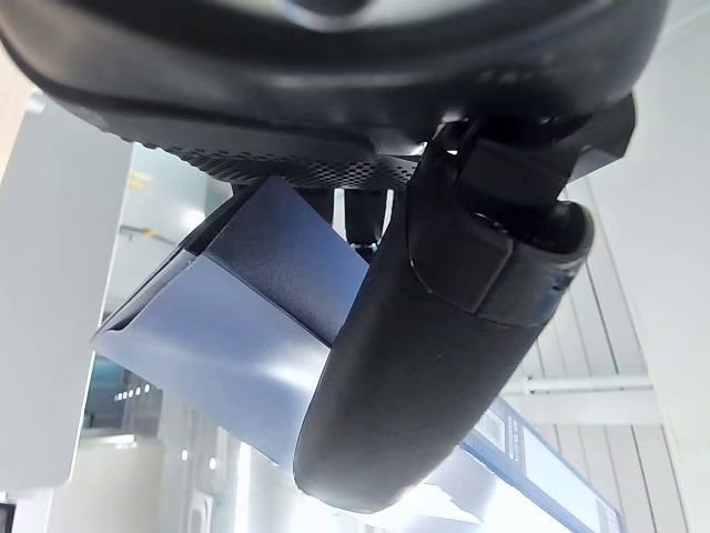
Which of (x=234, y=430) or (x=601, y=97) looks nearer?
(x=601, y=97)

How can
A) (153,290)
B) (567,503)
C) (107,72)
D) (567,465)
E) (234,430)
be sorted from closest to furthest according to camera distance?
(107,72) → (153,290) → (234,430) → (567,503) → (567,465)

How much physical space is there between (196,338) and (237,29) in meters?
0.076

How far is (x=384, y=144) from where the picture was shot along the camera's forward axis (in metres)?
0.061

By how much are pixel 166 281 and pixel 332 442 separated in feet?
0.194

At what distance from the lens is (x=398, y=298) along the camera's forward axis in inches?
2.12

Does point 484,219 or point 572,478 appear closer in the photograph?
point 484,219

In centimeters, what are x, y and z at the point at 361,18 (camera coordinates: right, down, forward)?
(-0.1, -3.1, 3.9)

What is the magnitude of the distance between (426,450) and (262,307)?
0.055 meters

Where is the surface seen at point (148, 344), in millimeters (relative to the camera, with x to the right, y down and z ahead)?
(-71, 20, 107)

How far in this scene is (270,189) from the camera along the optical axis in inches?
3.57

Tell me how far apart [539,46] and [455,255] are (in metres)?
0.028

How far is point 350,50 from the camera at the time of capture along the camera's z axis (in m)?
0.042

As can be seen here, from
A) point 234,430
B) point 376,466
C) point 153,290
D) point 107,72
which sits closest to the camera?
point 107,72

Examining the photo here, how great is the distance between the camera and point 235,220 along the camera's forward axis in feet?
0.277

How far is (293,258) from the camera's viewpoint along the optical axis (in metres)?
0.094

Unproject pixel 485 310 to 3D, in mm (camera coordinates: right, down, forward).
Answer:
(18, 4, 52)

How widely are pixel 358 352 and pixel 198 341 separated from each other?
5.8 centimetres

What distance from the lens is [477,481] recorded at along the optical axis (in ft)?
0.463

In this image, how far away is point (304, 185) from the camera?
99 mm

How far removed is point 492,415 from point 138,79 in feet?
0.578

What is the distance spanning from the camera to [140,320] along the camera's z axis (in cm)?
9.1

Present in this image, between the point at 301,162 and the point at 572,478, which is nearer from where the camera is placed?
the point at 301,162
